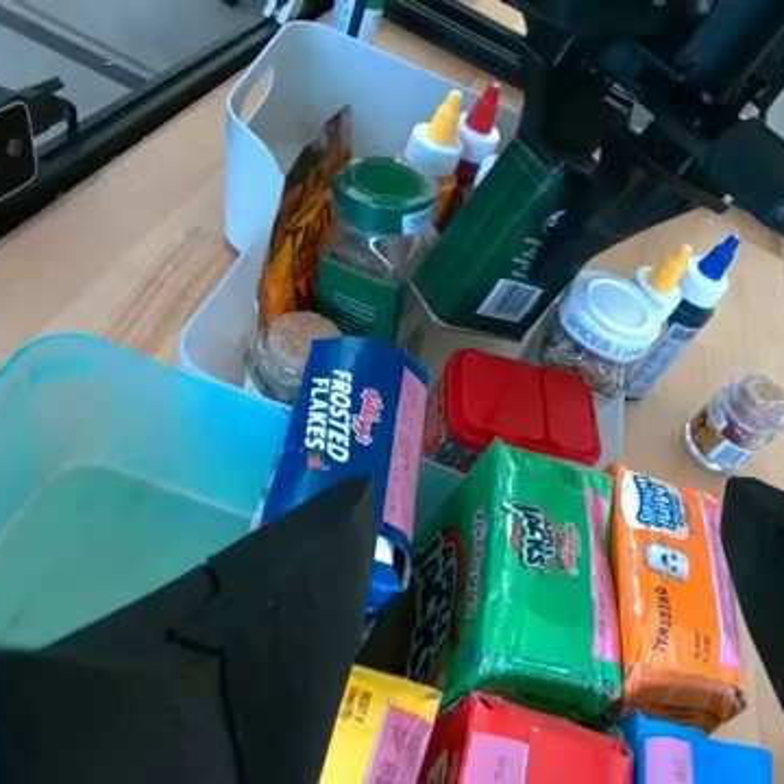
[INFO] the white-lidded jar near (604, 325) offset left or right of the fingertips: right: 3.7cm
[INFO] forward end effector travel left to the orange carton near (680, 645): 5.5cm
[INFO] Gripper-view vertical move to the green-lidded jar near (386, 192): up
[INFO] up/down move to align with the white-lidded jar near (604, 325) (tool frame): down: 2.6cm
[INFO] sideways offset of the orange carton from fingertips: right: 3.9cm
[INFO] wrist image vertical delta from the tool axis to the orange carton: down: 7.4cm
